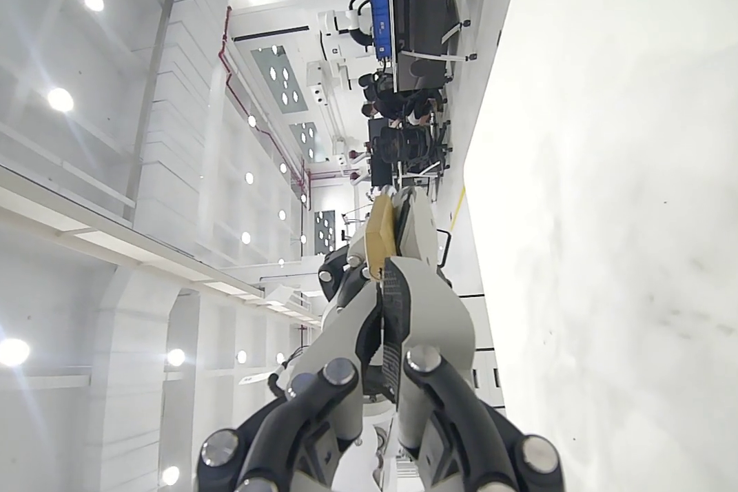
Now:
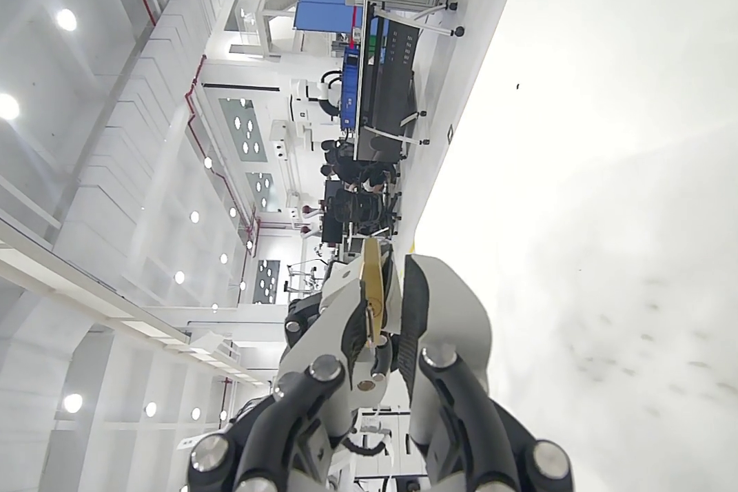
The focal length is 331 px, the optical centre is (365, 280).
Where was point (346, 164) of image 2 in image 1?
[387, 98]
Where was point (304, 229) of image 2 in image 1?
[354, 175]
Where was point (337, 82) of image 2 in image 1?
[367, 5]
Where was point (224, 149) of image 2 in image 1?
[264, 103]
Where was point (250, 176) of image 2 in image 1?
[294, 127]
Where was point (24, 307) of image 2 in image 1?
[120, 282]
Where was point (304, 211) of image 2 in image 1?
[351, 156]
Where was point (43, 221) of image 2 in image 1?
[119, 202]
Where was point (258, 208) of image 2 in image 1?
[306, 160]
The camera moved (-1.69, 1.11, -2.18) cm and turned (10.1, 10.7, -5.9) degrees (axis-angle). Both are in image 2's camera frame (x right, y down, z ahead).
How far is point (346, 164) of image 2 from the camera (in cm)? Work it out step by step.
Match in image 1: (387, 98)
Lens distortion: small
With the camera's turn undone = (387, 98) rotated by (-10.1, -10.7, 5.9) degrees = (340, 168)
Shift in x = 340 - 346 = -6 px, too small to triangulate
Depth ≈ 463.5 cm
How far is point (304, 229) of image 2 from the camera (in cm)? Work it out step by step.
Match in image 1: (354, 175)
Lens distortion: small
With the camera's turn undone = (354, 175) rotated by (-10.1, -10.7, 5.9) degrees = (300, 231)
Shift in x = 300 - 304 = -4 px, too small to triangulate
Depth ≈ 620.6 cm
